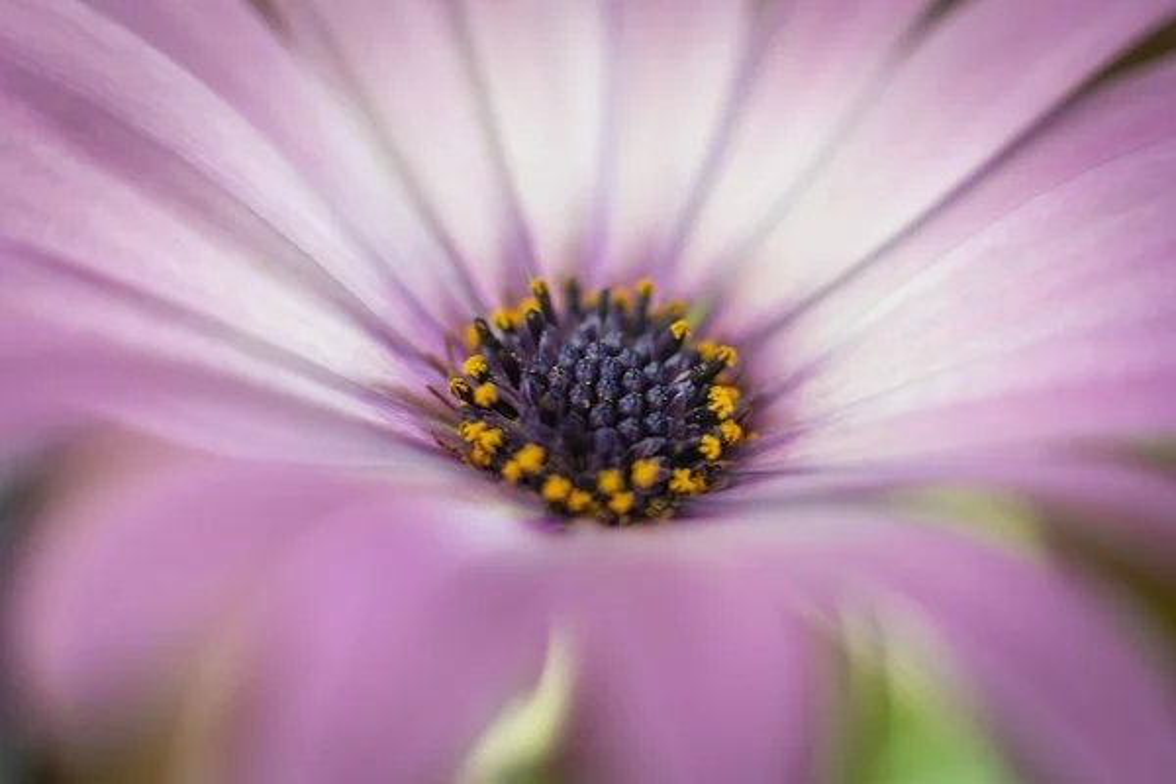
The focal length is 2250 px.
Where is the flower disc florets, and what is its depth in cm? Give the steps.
Location: (598, 404)
Opposite edges: (453, 377), (743, 432)
Size in the image = √((743 − 453)² + (432 − 377)²) = 295 px
Physical size ≈ 1.3 cm
Distance = focal length × physical size / size in the image = 2250 × 1.3 / 295 = 9.9 cm
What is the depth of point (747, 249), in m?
0.102
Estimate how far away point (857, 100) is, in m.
0.099
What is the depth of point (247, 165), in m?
0.089
